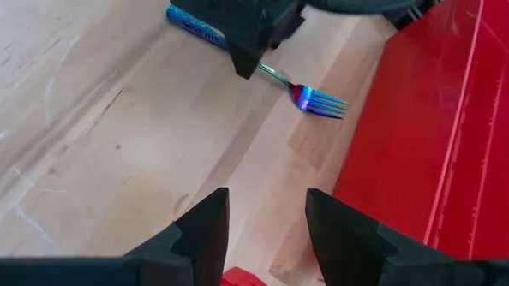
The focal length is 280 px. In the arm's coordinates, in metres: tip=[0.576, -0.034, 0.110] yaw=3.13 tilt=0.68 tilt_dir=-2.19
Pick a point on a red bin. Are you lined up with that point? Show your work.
Red bin: at (434, 128)
Where the gripper would land if lowered vertically: (196, 200)
Error right in the image ≈ 0.150 m
Error up in the image ≈ 0.052 m
Image right, in the arm's axes = (cos(yaw), sin(yaw)) = (cos(3.13), sin(3.13)) = (-1.000, 0.012)
Image up, in the arm's axes = (-sin(yaw), cos(yaw)) = (-0.012, -1.000)
Move = error right × image right + error up × image up = 0.150 × (-1.000, 0.012) + 0.052 × (-0.012, -1.000) = (-0.151, -0.050) m
Target = tip + move = (0.576, -0.034) + (-0.151, -0.050) = (0.425, -0.084) m
Distance to move = √((-0.151)² + (-0.050)²) = 0.159 m
Lined up (within 0.02 m)? 0.159 ≥ 0.02, so no
